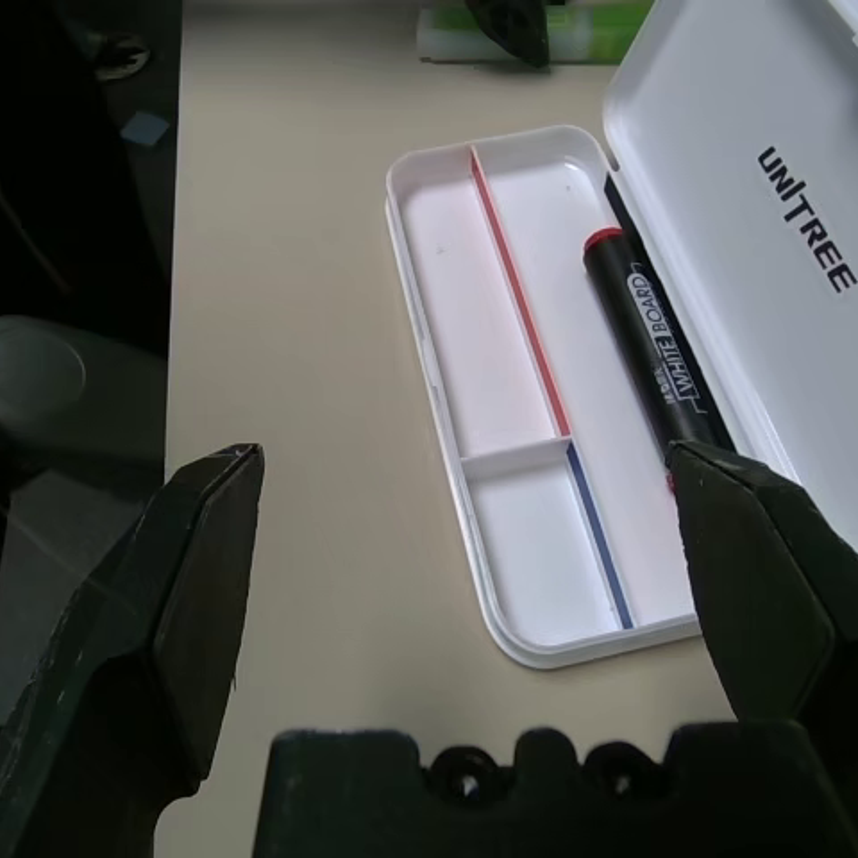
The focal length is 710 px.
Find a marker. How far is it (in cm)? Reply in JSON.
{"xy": [681, 412], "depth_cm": 21.3}
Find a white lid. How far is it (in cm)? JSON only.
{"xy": [857, 388], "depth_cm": 17.5}
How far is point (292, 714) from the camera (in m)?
0.20
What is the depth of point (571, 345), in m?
0.24
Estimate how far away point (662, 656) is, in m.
0.20
